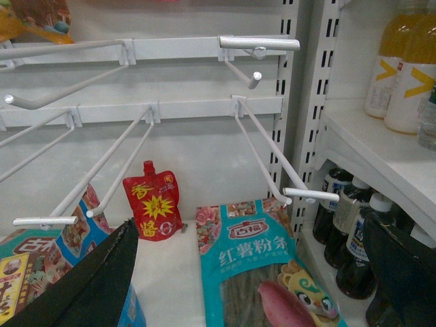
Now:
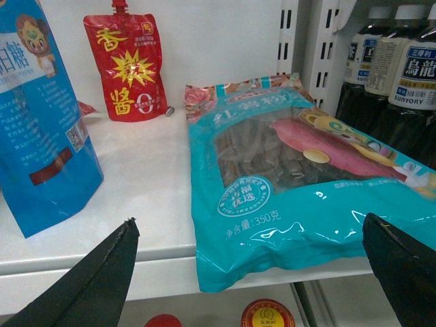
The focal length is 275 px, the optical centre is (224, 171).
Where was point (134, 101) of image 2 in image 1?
[158, 228]
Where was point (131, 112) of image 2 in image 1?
[155, 235]
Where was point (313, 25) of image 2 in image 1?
[296, 158]
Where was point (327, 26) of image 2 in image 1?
[306, 162]
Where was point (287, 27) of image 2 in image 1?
[276, 163]
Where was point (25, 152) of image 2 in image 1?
out of view
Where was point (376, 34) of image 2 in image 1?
[341, 180]
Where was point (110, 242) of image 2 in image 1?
on the gripper
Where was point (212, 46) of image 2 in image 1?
[217, 179]
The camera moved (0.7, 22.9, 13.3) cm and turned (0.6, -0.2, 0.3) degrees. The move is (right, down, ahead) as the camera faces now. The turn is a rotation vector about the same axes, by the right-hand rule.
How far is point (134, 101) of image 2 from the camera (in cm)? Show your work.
Match in image 1: (158, 228)
Lens distortion: small
With the camera's turn undone = (158, 228) rotated by (-0.6, 0.2, -0.3) degrees = (159, 231)
Parallax in y = 231 - 101 = 130 px
Pixels from centre = 231 - 171 = 60 px
Depth = (focal length × move down - pixels from centre × move ahead) / parallax = (275 × 22.9 - 60 × 13.3) / 130 = (6297.5 - 798) / 130 = 5499.5 / 130 = 42.3 cm
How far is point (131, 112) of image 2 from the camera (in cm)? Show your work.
Match in image 1: (155, 235)
Lens distortion: small
With the camera's turn undone = (155, 235) rotated by (-0.6, 0.2, -0.3) degrees = (156, 238)
Parallax in y = 238 - 112 = 126 px
Pixels from centre = 238 - 171 = 67 px
Depth = (focal length × move down - pixels from centre × move ahead) / parallax = (275 × 22.9 - 67 × 13.3) / 126 = (6297.5 - 891.1) / 126 = 5406.4 / 126 = 42.9 cm
